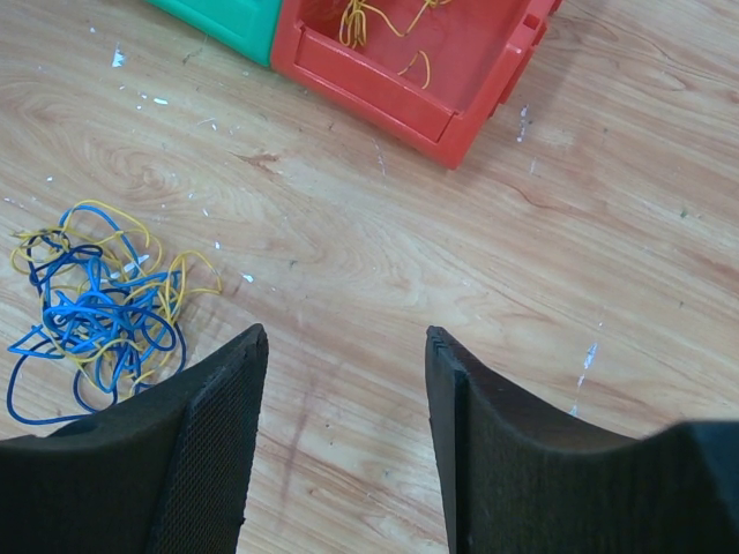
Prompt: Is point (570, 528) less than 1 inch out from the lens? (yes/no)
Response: no

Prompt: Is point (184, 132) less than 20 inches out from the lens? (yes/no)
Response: yes

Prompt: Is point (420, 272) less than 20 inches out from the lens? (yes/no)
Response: yes

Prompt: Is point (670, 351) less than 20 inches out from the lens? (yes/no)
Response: yes

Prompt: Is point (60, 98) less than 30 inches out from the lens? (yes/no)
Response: yes

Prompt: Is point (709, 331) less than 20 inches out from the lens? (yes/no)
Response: yes

